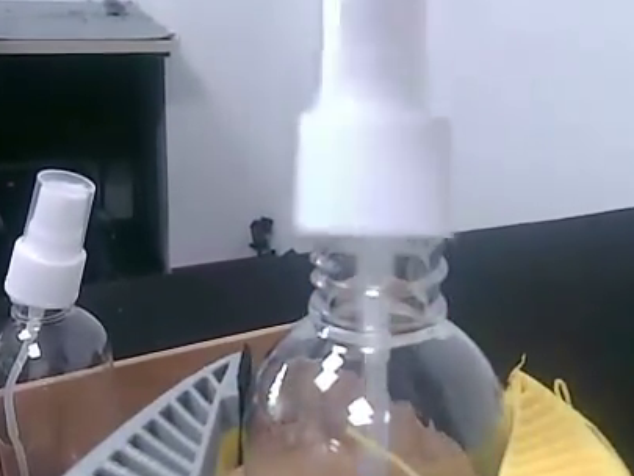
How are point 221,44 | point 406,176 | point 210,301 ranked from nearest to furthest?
1. point 406,176
2. point 210,301
3. point 221,44

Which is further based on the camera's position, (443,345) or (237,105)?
(237,105)

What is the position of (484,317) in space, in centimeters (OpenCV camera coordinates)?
(11.3, 5.3, 47.6)

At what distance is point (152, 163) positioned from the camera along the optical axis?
1.713 meters

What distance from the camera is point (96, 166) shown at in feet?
5.690

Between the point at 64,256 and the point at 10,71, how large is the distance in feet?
5.048

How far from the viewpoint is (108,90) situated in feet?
5.418

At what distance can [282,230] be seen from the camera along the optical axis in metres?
1.772

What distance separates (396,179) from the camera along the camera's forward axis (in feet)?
0.338

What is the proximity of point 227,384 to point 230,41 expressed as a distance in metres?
1.571

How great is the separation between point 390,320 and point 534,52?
0.868 m

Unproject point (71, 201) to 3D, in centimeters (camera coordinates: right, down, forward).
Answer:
(-7.9, -1.2, 23.2)

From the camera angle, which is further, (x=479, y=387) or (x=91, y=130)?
(x=91, y=130)

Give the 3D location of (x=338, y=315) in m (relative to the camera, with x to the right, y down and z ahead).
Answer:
(0.003, 0.012, 0.112)

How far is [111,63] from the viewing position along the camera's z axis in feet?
5.326

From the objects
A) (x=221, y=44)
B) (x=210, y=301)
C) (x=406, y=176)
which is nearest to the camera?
(x=406, y=176)

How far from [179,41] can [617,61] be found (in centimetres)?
107.4

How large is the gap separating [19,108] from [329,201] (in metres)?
1.709

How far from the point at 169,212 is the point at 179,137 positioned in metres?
0.190

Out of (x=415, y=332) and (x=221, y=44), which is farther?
(x=221, y=44)

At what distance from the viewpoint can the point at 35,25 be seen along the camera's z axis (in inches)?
62.13

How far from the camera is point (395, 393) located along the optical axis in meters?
0.106

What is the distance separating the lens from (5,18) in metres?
1.626
